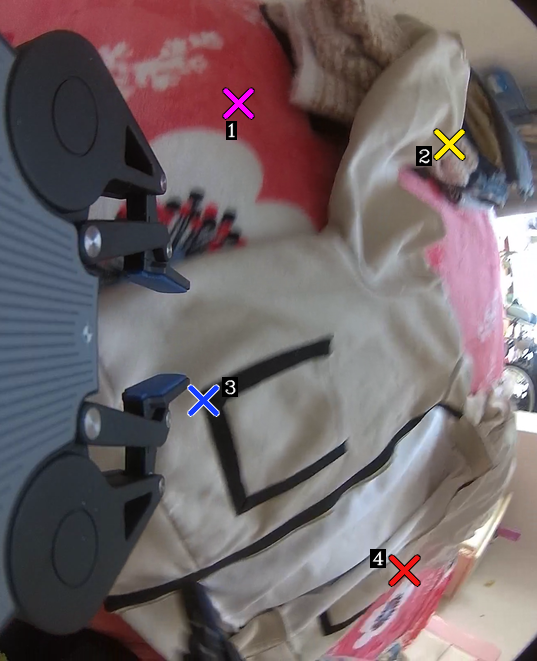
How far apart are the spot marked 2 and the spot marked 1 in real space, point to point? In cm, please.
About 25.9 centimetres apart.
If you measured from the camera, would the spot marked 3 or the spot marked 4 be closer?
I'd say the spot marked 3.
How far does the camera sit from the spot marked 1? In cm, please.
Around 20.9 centimetres.
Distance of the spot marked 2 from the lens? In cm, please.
Roughly 26.5 centimetres from the viewpoint.
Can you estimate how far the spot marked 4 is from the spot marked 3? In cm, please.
Close to 64.2 centimetres.
